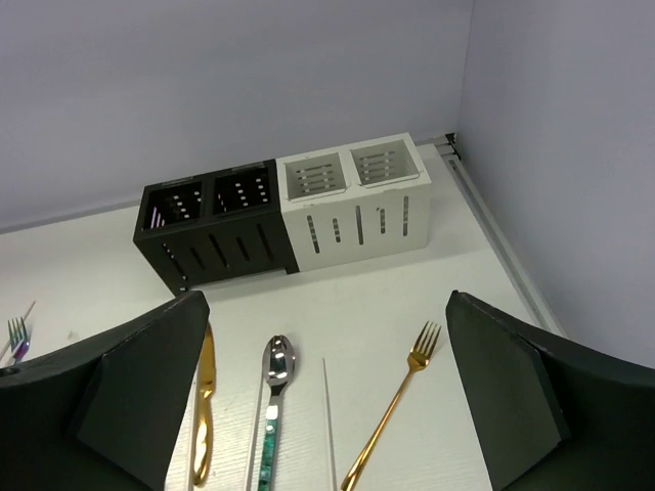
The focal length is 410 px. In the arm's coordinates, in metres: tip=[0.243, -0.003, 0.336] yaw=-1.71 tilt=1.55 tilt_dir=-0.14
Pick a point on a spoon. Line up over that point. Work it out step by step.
Spoon: pixel (278, 363)
Where the gripper would land: (371, 476)
Error right in the picture ≈ -0.101 m
Error up in the picture ≈ 0.118 m
Picture right, in the arm's axes = (cos(yaw), sin(yaw)) = (cos(-1.71), sin(-1.71)) = (-0.139, -0.990)
Picture up, in the arm's axes = (-sin(yaw), cos(yaw)) = (0.990, -0.139)
Move = error right × picture right + error up × picture up = -0.101 × (-0.139, -0.990) + 0.118 × (0.990, -0.139) = (0.131, 0.084) m
Goal = tip + move = (0.243, -0.003) + (0.131, 0.084) = (0.374, 0.081) m
Distance to move = √(0.131² + 0.084²) = 0.156 m
Lined up already (within 0.02 m)? 0.156 ≥ 0.02, so no
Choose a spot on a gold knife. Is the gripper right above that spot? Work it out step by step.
Gold knife: pixel (203, 435)
Where the gripper would land: (371, 476)
Error right in the picture ≈ -0.190 m
Error up in the picture ≈ 0.045 m
Picture right, in the arm's axes = (cos(yaw), sin(yaw)) = (cos(-1.71), sin(-1.71)) = (-0.139, -0.990)
Picture up, in the arm's axes = (-sin(yaw), cos(yaw)) = (0.990, -0.139)
Move = error right × picture right + error up × picture up = -0.190 × (-0.139, -0.990) + 0.045 × (0.990, -0.139) = (0.071, 0.182) m
Goal = tip + move = (0.243, -0.003) + (0.071, 0.182) = (0.314, 0.179) m
Distance to move = √(0.071² + 0.182²) = 0.195 m
Lined up (within 0.02 m)? 0.195 ≥ 0.02, so no
